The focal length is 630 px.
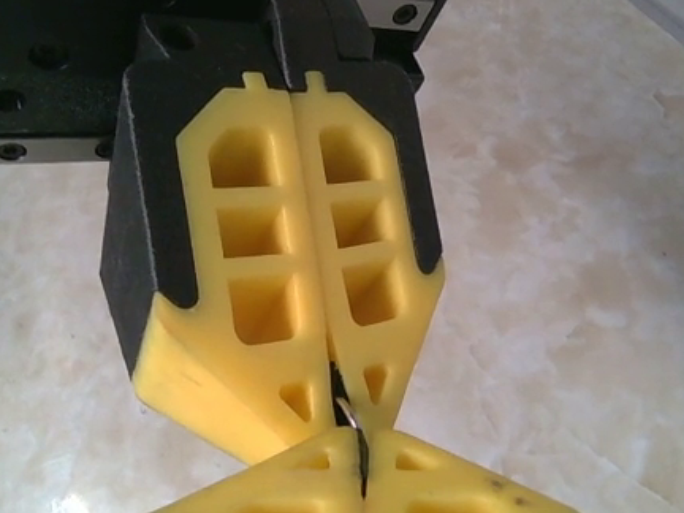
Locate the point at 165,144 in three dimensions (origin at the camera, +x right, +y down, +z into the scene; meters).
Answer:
(-0.026, -0.016, 0.092)

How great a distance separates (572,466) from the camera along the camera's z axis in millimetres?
362

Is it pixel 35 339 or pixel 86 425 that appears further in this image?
pixel 35 339

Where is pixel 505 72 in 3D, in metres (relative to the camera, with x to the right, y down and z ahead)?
(0.149, -0.168, 0.555)

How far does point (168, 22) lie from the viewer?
102 mm

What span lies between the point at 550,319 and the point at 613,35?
0.31 meters

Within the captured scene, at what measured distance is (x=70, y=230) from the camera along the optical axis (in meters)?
0.52

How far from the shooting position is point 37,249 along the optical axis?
517mm

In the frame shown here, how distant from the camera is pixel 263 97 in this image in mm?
100

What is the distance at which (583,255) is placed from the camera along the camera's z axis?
43.8 cm

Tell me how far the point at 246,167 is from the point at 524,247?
14.81 inches

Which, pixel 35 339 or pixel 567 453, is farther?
pixel 35 339

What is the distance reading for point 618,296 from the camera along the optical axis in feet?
1.36

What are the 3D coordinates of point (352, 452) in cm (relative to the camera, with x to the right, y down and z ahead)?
(0.1, 2.6, 8.4)

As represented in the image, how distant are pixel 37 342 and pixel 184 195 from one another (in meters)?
0.43

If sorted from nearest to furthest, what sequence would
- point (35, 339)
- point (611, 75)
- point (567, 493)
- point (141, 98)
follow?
point (141, 98), point (567, 493), point (35, 339), point (611, 75)

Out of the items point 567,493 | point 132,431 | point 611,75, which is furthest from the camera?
point 611,75

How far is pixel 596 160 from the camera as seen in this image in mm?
484

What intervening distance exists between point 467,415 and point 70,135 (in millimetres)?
314

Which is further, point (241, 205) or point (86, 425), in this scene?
point (86, 425)

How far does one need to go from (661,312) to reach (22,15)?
41.0 cm

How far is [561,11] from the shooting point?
591mm
